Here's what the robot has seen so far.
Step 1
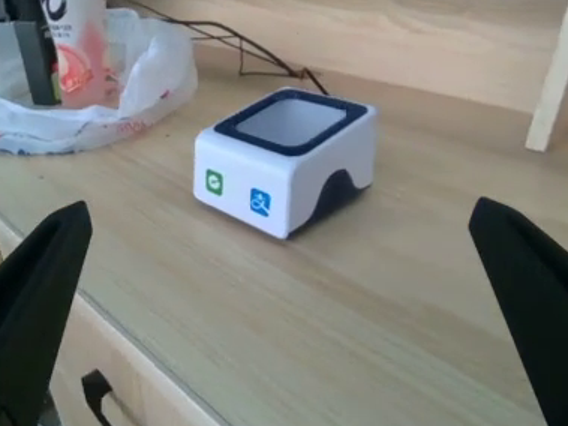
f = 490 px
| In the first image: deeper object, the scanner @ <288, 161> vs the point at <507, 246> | the scanner @ <288, 161> |
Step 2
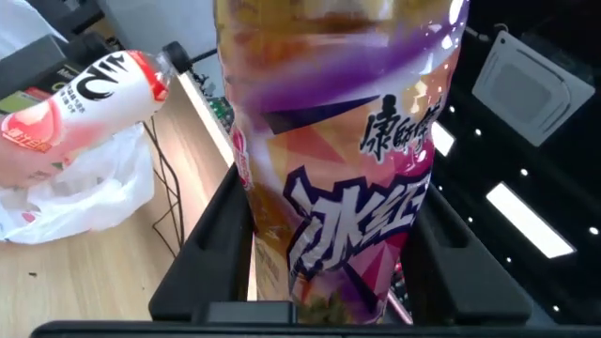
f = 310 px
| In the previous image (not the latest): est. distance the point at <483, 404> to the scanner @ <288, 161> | 17.0 cm |
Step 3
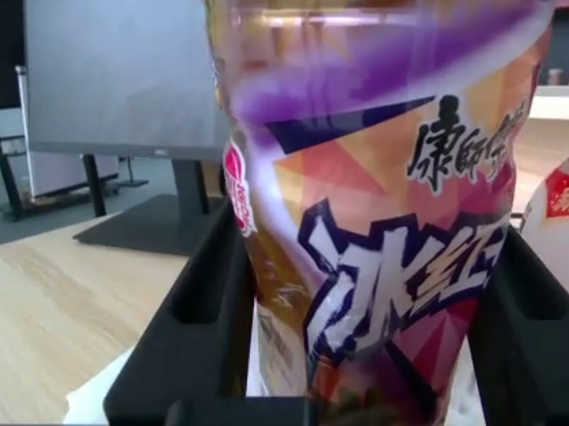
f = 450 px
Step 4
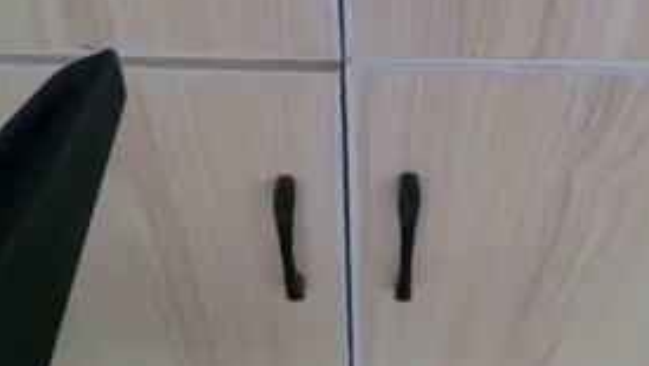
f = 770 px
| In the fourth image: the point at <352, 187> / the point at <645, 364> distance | 31.9 cm |
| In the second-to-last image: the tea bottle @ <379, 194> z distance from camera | 6.9 cm |
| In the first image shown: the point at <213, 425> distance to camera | 20.6 cm |
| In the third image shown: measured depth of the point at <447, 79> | 6.2 cm |
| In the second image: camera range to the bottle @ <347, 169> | 7.2 cm |
